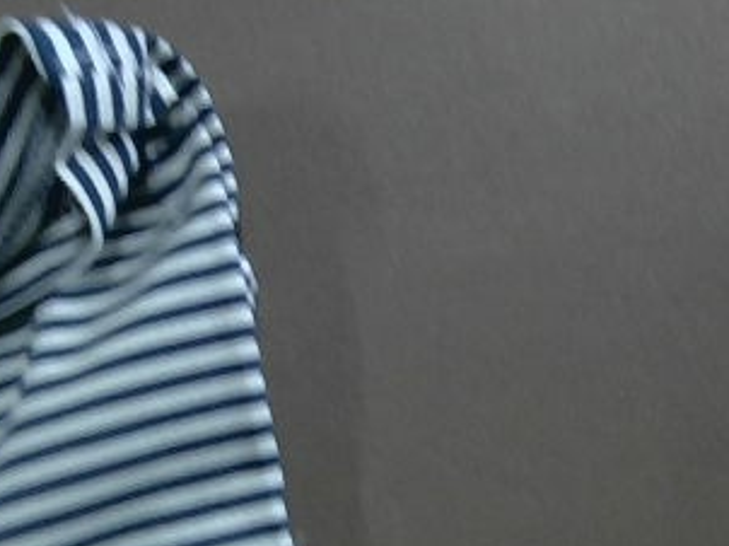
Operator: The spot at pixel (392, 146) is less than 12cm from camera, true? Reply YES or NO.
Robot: NO
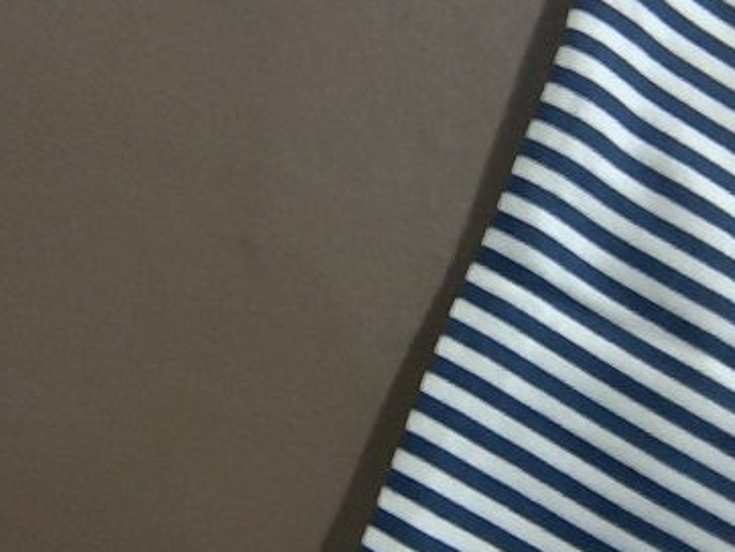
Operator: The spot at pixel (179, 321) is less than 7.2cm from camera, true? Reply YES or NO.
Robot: NO
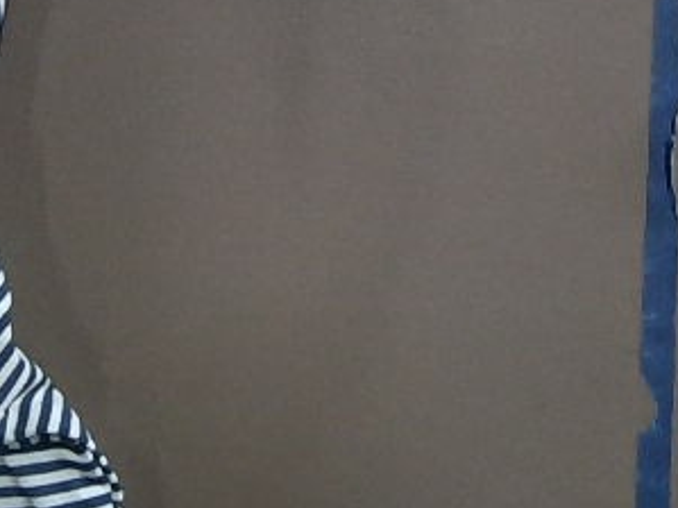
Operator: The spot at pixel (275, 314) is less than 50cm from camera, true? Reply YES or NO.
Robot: YES
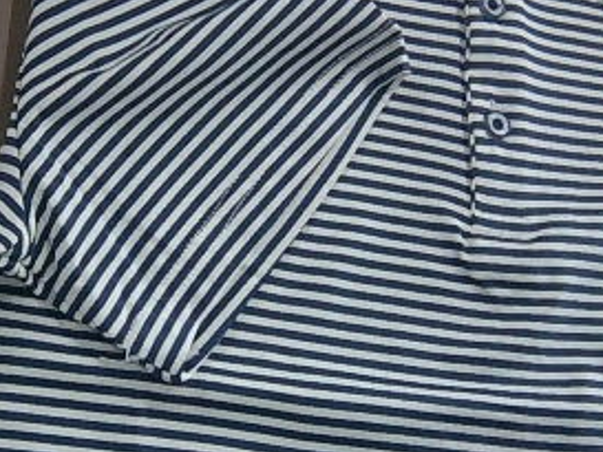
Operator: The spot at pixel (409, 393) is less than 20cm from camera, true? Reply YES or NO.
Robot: NO
